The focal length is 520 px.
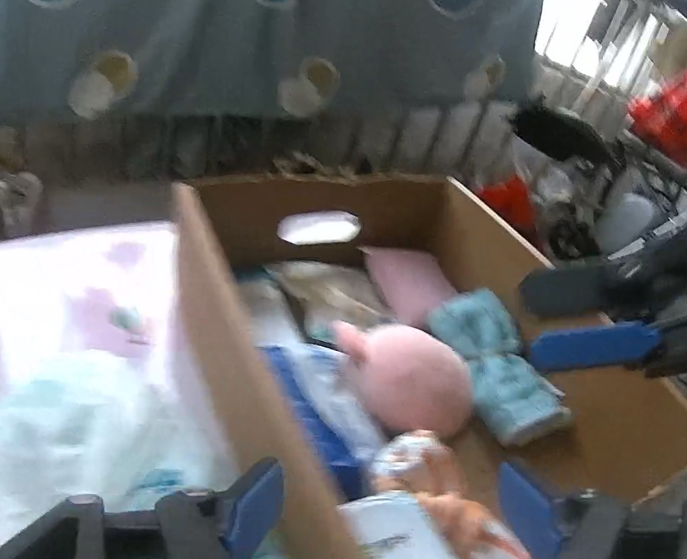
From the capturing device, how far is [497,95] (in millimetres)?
1599

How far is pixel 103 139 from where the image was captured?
1.332 m

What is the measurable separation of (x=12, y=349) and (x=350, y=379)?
29.9 cm

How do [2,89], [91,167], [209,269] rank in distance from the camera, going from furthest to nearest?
[91,167] → [2,89] → [209,269]

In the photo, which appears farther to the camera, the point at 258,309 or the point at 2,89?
the point at 2,89

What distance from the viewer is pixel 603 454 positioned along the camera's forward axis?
1.215 feet

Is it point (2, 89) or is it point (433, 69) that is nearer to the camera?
point (2, 89)

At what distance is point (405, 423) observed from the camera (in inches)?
13.85

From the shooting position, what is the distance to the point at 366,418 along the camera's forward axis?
348mm

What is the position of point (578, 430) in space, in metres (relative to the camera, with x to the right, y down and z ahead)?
(0.200, 0.126, 0.395)

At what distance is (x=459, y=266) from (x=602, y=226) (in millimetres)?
859

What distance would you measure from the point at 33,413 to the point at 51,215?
3.862ft

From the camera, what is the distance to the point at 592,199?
1.632 meters

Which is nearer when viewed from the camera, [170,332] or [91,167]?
[170,332]

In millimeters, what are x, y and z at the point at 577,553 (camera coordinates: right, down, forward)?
(36, 42, 67)

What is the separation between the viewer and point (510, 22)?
4.708 ft

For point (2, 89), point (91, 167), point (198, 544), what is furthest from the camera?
point (91, 167)

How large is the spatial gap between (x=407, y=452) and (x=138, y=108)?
1256mm

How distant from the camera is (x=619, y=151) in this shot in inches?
56.27

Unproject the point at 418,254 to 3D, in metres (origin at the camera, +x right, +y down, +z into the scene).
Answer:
(0.079, -0.027, 0.547)

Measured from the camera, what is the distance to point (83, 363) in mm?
269

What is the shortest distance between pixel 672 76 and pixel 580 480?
2071 millimetres

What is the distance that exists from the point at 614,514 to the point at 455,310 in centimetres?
37.7
